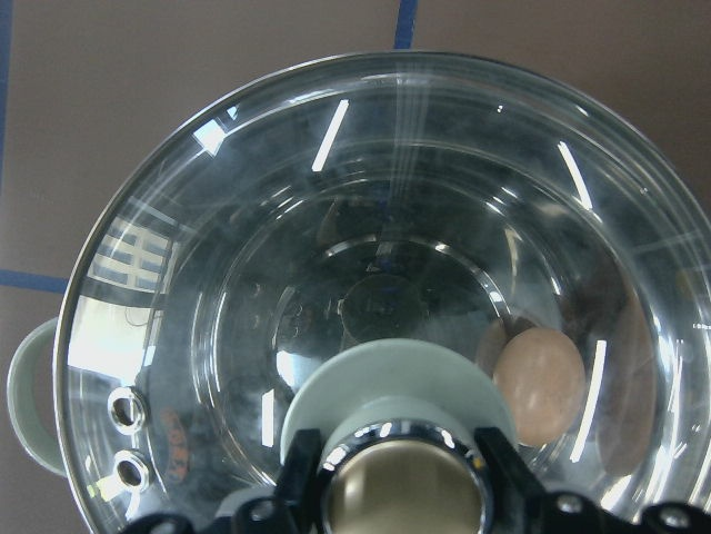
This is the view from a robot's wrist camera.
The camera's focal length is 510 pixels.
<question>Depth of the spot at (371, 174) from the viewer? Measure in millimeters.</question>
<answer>about 216mm</answer>
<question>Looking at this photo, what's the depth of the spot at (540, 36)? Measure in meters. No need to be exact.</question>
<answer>about 0.30m</answer>
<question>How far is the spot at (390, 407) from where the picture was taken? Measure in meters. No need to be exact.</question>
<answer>about 0.14m</answer>
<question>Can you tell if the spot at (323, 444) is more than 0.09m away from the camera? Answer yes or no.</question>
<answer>yes</answer>
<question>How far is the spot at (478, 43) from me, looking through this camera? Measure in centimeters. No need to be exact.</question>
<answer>about 30cm</answer>
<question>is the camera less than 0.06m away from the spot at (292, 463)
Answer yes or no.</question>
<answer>no</answer>
